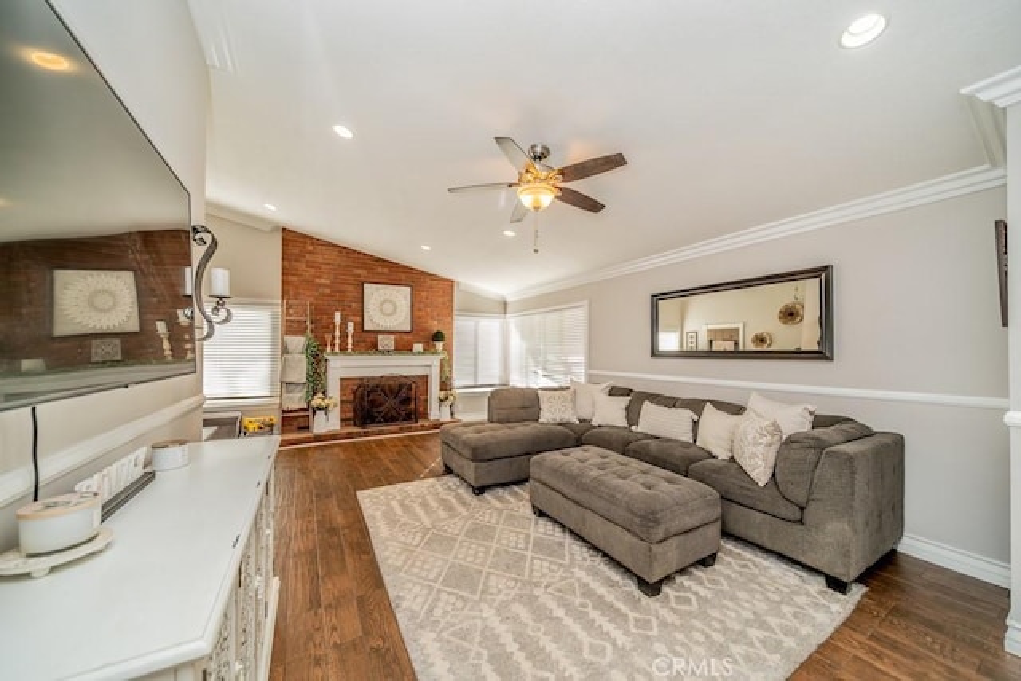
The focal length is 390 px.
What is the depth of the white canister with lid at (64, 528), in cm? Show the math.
Edge pixels: (18, 533), (101, 512)
True span ≈ 16.6 cm
Apparent span = √((101 - 18)² + (533 - 512)²) = 86 px
Depth = focal length · true span / apparent span = 390 · 16.6 / 86 = 75.3 cm
